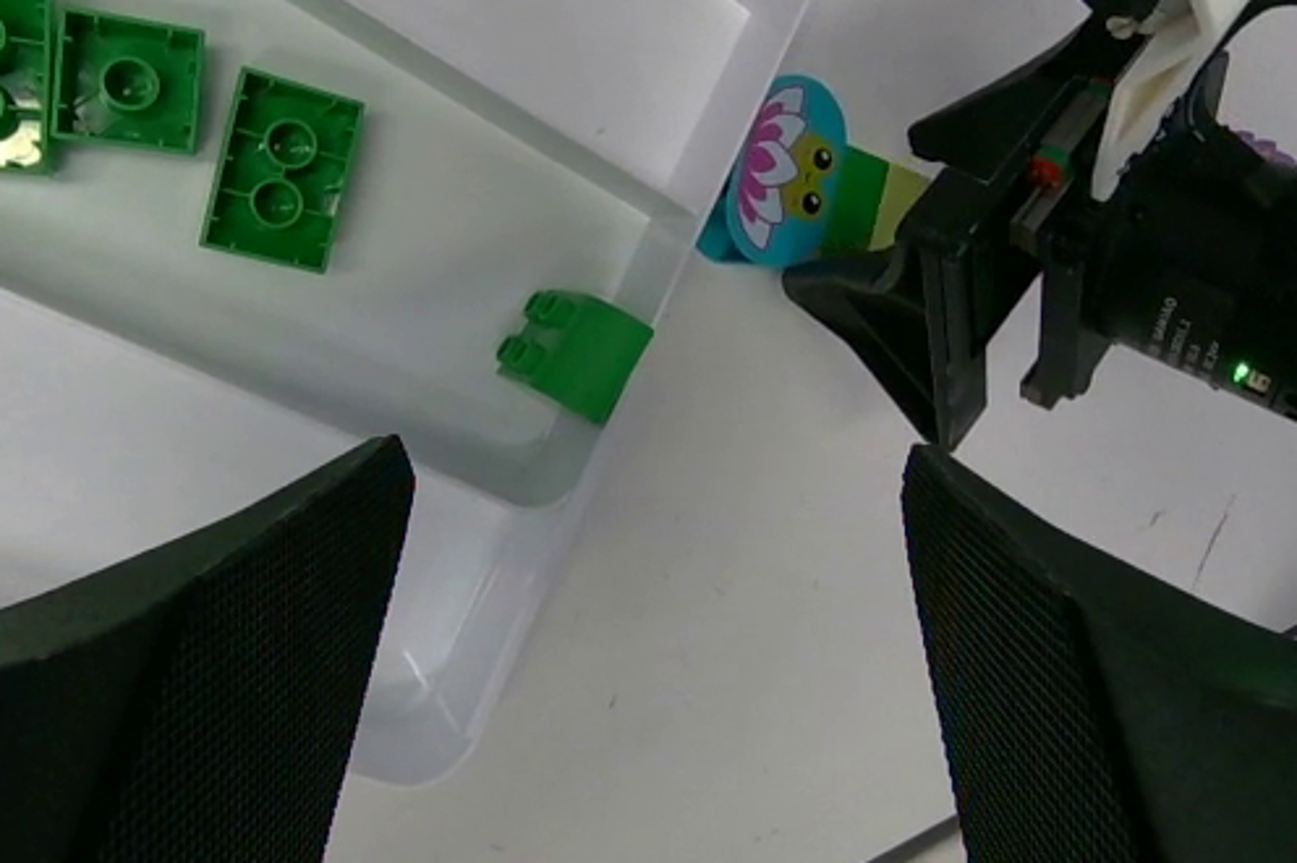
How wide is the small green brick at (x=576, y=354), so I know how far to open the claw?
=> 3.1 centimeters
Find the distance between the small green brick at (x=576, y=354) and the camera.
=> 29.1 centimeters
